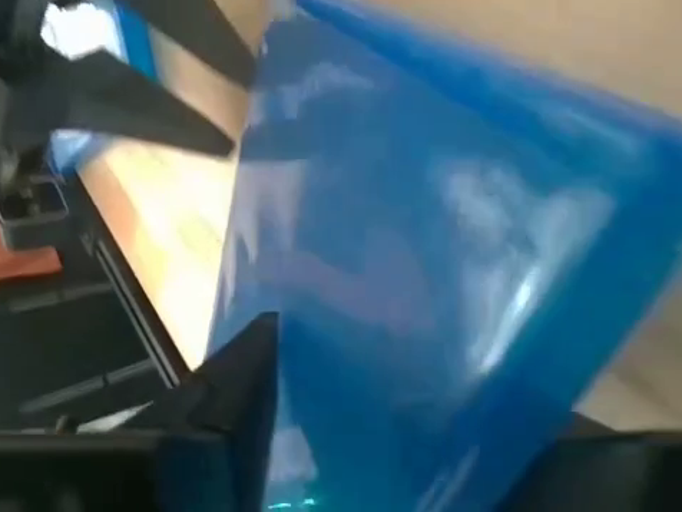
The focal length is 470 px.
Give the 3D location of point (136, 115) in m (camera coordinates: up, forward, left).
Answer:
(0.055, 0.174, 0.080)

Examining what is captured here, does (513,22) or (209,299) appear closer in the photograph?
(513,22)

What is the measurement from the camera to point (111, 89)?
166 millimetres

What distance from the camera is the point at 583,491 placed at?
50mm

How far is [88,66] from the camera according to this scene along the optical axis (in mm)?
160

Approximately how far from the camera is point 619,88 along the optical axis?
0.316 ft

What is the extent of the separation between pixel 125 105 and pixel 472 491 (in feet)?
0.56

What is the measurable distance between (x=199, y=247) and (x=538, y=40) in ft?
0.55

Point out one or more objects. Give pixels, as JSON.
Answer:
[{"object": "blue jewel case", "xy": [454, 271]}]

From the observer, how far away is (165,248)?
249 millimetres

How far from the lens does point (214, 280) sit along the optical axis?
0.22 m

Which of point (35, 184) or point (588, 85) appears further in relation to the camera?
point (35, 184)

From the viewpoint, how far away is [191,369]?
0.825ft

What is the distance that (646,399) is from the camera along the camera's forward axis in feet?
0.34

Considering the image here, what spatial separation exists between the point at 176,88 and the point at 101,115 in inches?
1.87

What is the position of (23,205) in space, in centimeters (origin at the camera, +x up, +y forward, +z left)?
(3.4, 29.4, 21.6)

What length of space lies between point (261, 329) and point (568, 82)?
0.08m

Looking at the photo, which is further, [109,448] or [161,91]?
[161,91]
